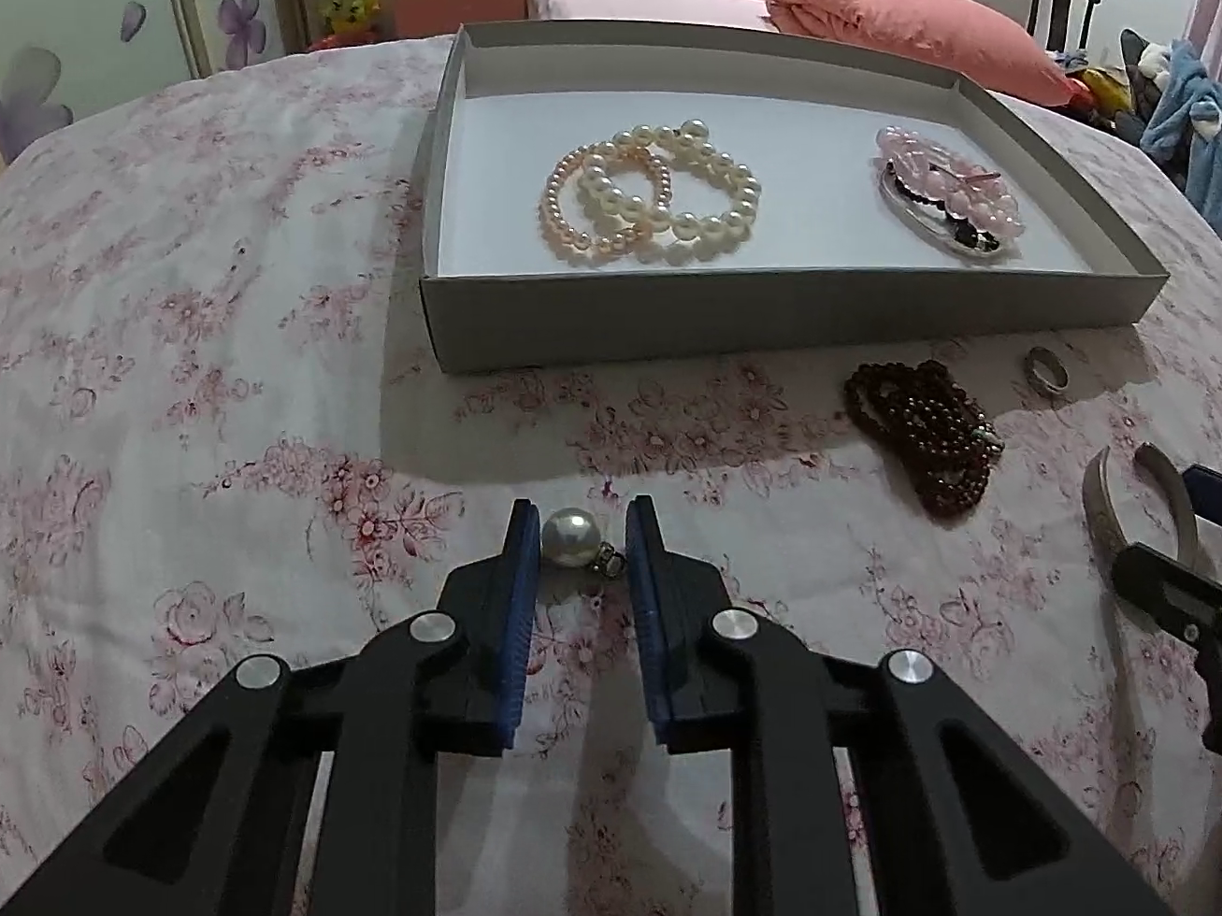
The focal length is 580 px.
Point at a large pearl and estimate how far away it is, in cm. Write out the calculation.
Pixel: (571, 538)
Endpoints: (571, 508), (571, 568)
Size in pixels = 568 - 508 = 60 px
Real size ≈ 1.3 cm
Depth = focal length * real size / size in pixels = 580 * 1.3 / 60 = 12.6 cm
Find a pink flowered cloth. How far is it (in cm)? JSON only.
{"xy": [155, 433], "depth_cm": 13.8}
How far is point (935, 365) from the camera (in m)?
0.16
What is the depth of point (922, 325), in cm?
16.6
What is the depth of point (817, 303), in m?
0.15
